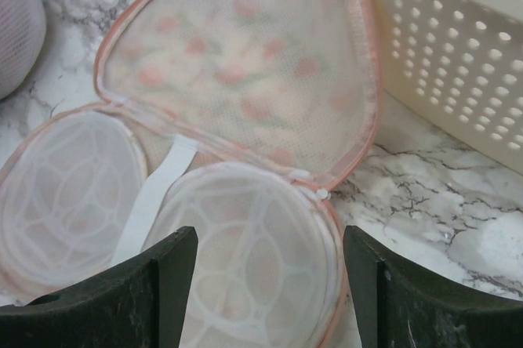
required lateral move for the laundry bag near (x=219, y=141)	left
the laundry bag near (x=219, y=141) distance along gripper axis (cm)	12
